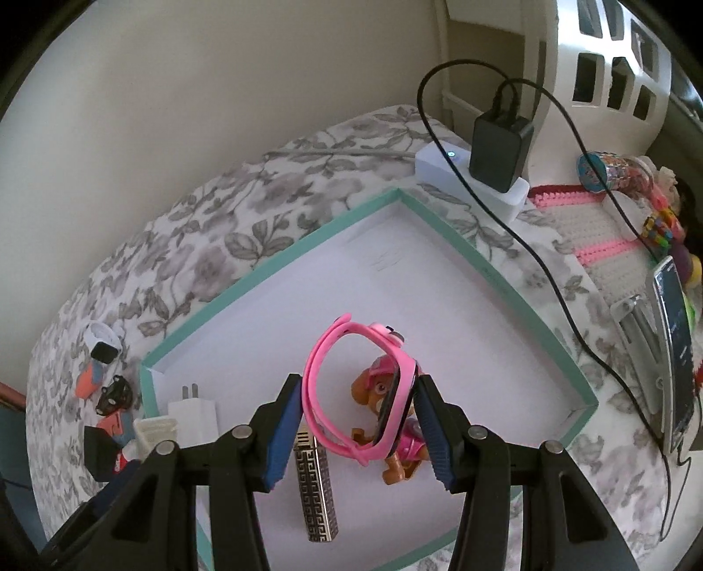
Question: Splitting the image down the middle and listing items per half, on which half's list, left or right, does the white charger at (x=196, y=417) not appear?
Answer: right

Question: If the black charger at (x=501, y=139) were moved slightly leftward in the frame, would it get farther from the white charger at (x=196, y=417) in the image?
Answer: no

Question: Which of the black charger at (x=501, y=139) or the gold patterned bar does not have the other one to its left, from the camera's view?
Answer: the gold patterned bar

Question: If the rule is 'grab the white charger at (x=196, y=417) unless it is farther from the camera than the pink watch', should the white charger at (x=196, y=417) be grabbed?
Answer: no

